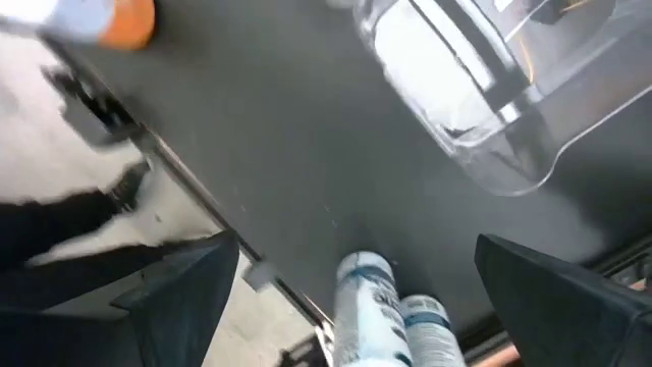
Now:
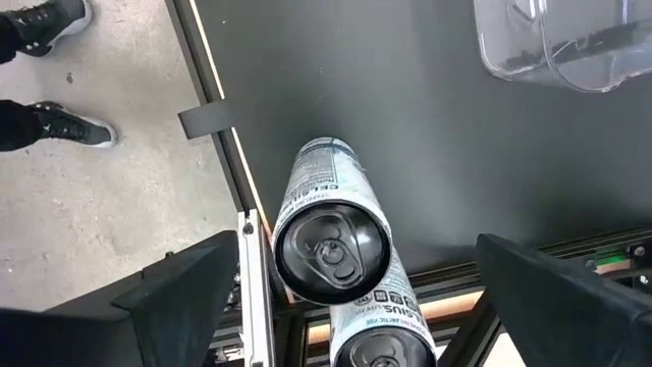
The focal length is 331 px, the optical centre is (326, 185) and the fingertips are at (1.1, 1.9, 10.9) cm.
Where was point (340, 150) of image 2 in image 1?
[363, 277]
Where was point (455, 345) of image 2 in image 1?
out of view
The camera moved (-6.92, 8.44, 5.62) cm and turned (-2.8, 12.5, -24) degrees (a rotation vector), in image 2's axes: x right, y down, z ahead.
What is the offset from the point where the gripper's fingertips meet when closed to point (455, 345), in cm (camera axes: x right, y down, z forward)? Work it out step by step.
In image 1: out of view, so can't triangulate
Depth ~ 25.6 cm
Right of the camera ~ 10.1 cm
Down from the camera ~ 12.5 cm
Offset = (right, down, depth) - fingertips = (10.1, 12.5, 25.6) - (1.1, 1.9, 10.9) = (9.0, 10.6, 14.7) cm
Between the fingers? no
